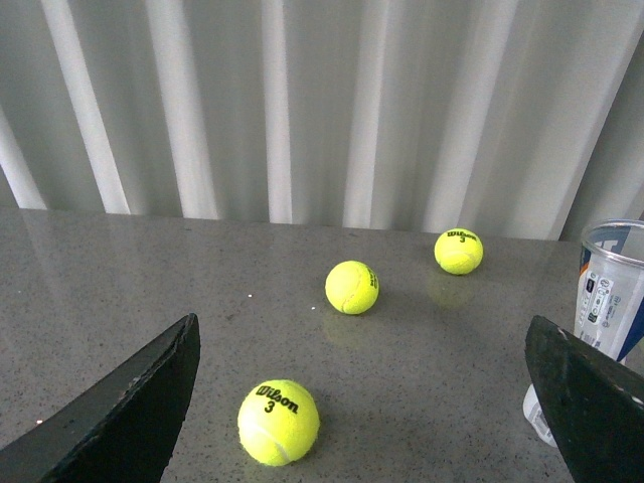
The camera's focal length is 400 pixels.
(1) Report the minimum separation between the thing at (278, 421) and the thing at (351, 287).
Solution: approx. 0.160 m
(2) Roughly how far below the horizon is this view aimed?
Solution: approx. 29 deg
